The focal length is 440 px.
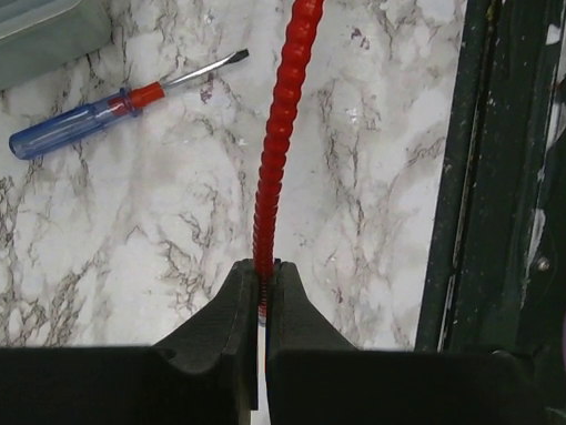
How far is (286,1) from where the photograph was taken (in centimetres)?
35.6

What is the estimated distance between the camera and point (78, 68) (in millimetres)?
341

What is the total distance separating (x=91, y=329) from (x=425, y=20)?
1.248 ft

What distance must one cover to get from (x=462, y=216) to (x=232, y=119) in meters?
0.220

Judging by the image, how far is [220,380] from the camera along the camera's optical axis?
0.190ft

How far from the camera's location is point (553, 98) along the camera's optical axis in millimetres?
386

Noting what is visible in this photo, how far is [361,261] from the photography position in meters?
0.376

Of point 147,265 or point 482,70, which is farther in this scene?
point 482,70

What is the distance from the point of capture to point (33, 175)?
0.342 metres

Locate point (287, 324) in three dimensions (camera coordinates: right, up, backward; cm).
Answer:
(0.1, -2.3, -9.0)

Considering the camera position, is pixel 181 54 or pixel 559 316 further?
pixel 559 316

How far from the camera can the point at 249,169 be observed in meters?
0.361

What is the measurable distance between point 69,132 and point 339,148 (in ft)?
0.695

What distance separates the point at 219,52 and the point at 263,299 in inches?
10.81

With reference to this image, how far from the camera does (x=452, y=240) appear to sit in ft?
1.272

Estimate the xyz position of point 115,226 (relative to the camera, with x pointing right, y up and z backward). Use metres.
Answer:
(-0.135, -0.012, -0.351)

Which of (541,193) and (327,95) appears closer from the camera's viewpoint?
(327,95)

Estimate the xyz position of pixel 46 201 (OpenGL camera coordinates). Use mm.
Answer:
(-187, 9, -344)

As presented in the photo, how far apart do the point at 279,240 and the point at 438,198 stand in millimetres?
147

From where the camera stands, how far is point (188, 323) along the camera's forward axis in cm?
9.1

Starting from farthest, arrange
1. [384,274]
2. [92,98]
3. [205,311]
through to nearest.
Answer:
[384,274]
[92,98]
[205,311]

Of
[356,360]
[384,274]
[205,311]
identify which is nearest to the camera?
[356,360]

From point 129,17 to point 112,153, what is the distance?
10.8cm
